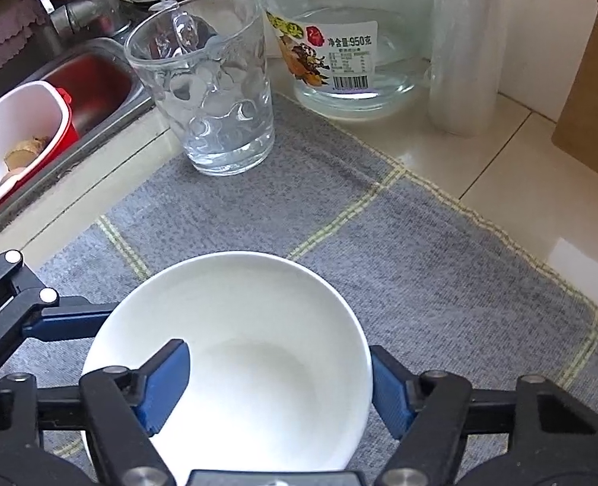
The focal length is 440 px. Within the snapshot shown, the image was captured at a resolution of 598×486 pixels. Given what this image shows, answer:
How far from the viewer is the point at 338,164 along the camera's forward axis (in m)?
0.27

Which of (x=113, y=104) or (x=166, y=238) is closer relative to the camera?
(x=166, y=238)

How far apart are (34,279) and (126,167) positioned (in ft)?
0.50

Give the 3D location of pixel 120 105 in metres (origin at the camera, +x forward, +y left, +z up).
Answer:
(0.373, 0.165, 0.129)

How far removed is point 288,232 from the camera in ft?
0.82

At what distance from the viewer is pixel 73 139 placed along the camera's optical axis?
368 mm

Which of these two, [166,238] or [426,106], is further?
[426,106]

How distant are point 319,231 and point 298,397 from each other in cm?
11.6

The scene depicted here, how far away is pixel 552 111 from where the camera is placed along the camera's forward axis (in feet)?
0.89

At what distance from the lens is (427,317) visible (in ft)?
0.68

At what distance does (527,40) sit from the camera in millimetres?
251

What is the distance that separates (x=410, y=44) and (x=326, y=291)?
18.9 centimetres

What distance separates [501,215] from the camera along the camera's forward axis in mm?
239

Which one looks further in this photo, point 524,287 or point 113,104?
point 113,104

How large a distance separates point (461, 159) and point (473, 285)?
9.2cm

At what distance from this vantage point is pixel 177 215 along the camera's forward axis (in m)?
0.27

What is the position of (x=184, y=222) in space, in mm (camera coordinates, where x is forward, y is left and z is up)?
(263, 70, 12)
